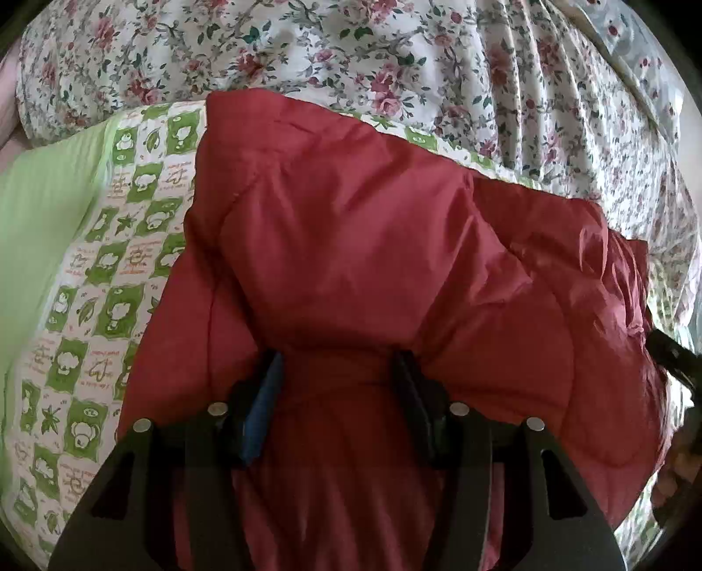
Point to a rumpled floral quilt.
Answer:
(395, 66)

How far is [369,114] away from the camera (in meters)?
0.231

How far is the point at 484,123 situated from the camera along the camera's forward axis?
0.230 m

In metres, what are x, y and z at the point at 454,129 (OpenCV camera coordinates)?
(0.130, -0.176, 0.246)

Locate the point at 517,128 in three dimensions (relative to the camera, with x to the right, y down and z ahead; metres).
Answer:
(0.211, -0.187, 0.227)

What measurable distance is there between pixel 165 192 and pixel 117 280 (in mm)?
101

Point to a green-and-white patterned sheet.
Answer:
(101, 272)

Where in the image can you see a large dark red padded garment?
[373, 246]

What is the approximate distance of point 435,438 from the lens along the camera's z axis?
65 millimetres

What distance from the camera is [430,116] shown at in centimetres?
23.7

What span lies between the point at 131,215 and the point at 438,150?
0.317m

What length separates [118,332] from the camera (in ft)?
0.489

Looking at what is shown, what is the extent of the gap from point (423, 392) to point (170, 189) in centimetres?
27.0

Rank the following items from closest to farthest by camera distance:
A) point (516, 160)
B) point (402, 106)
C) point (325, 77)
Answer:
point (325, 77) < point (402, 106) < point (516, 160)

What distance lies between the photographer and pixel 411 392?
84 mm

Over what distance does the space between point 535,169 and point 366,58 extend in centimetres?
26.2

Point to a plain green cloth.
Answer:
(40,211)

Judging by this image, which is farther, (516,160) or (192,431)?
(516,160)

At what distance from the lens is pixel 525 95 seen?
7.51 inches

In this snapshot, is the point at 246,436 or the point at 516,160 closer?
the point at 246,436

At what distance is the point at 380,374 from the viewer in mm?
107
